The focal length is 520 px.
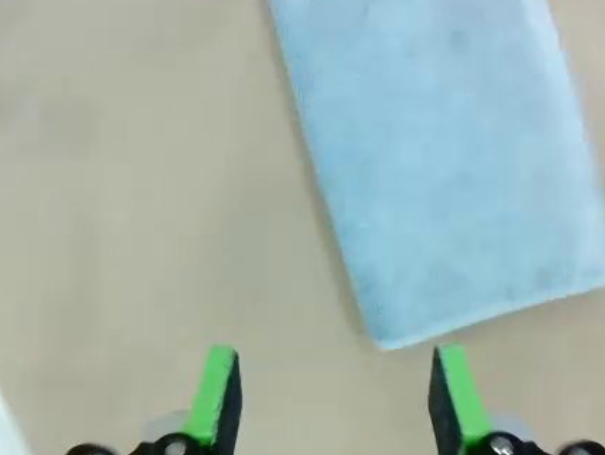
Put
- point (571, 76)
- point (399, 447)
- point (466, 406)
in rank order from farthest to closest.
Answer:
point (399, 447) → point (571, 76) → point (466, 406)

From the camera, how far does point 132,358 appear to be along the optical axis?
353 mm

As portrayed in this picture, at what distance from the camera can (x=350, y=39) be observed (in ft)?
1.034

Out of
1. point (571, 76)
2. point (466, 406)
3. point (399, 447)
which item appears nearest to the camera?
point (466, 406)

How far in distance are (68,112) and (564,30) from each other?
347mm

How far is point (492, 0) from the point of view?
30.3 centimetres

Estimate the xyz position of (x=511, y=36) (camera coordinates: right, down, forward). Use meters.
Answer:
(0.134, -0.125, 0.304)

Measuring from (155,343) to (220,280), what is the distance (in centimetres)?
6.8

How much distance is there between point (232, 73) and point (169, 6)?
0.224ft

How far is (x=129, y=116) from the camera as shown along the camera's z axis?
336 mm

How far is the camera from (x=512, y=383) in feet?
1.069

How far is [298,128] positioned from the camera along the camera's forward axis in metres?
0.327

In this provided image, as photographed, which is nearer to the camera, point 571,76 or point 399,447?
point 571,76

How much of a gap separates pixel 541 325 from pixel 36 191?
0.369 m

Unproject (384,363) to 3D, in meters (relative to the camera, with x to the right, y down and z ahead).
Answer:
(0.054, 0.090, 0.334)

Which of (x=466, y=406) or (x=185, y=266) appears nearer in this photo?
(x=466, y=406)

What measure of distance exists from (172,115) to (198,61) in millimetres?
40

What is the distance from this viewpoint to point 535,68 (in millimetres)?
304

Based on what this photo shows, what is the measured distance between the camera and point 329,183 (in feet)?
1.060

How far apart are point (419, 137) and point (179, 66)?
163 mm

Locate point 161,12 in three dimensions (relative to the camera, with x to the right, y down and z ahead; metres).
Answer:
(-0.097, -0.147, 0.326)

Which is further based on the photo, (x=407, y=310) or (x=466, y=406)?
(x=407, y=310)

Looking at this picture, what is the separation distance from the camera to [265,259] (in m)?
0.335
